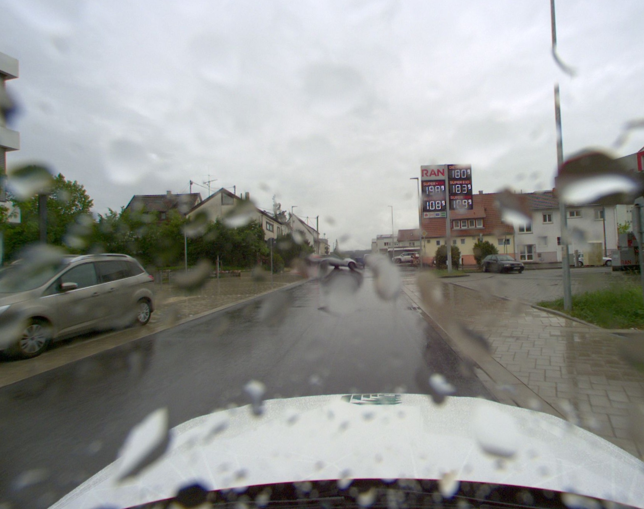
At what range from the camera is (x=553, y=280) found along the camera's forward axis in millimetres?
16135

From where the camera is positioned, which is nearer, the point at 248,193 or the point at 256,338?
the point at 256,338

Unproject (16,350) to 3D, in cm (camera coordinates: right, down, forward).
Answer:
(-462, 145, 631)

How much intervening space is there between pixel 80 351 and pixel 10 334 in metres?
0.96

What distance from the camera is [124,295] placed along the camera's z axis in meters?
8.70

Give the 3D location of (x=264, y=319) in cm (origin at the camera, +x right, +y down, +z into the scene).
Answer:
(-139, 160, 952)

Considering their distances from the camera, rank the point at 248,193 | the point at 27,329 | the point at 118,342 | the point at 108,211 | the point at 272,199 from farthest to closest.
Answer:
1. the point at 272,199
2. the point at 248,193
3. the point at 108,211
4. the point at 118,342
5. the point at 27,329

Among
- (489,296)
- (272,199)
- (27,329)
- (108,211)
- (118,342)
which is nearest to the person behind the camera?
(27,329)

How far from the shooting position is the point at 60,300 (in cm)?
705

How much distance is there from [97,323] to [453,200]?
2174cm

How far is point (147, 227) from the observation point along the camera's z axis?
41.7m

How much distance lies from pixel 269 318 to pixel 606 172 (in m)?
17.5

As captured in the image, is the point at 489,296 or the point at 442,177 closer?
the point at 489,296

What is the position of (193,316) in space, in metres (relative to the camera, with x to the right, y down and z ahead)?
(-3.33, 1.63, 10.30)

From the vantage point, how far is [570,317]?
738 centimetres

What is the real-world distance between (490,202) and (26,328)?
5102 centimetres

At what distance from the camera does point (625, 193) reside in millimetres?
20114

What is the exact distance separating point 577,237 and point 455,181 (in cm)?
2869

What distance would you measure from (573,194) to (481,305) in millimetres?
15273

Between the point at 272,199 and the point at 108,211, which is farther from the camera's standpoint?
the point at 272,199

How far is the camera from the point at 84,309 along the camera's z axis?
7.63 meters

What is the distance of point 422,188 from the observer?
2453cm

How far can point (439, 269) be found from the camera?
26.2 m
